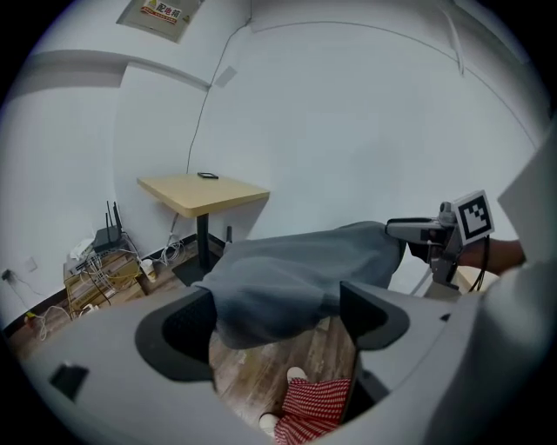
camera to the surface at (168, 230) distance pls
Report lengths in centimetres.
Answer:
89.0cm
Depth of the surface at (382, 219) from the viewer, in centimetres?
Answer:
64.2cm
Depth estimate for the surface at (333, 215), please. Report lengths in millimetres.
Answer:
764mm
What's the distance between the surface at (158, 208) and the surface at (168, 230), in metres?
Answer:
0.218m
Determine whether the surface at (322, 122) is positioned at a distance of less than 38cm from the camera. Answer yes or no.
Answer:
no
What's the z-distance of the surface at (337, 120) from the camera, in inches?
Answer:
23.3in
